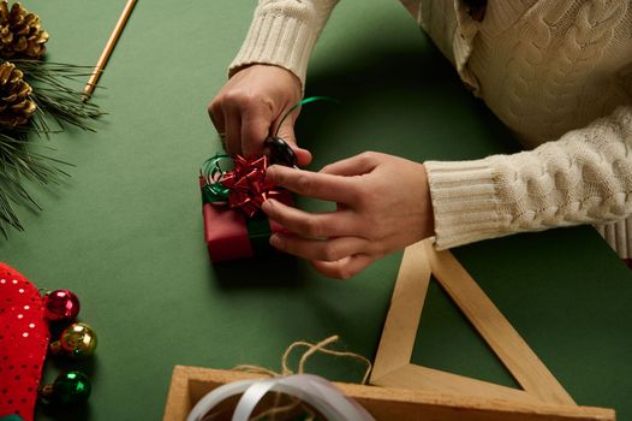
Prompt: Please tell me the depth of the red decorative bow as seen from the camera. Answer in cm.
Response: 96.1cm

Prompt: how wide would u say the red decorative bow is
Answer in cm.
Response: 5.9cm

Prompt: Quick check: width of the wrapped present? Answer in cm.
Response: 9.0cm

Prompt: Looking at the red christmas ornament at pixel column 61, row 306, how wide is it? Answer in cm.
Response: 3.6cm

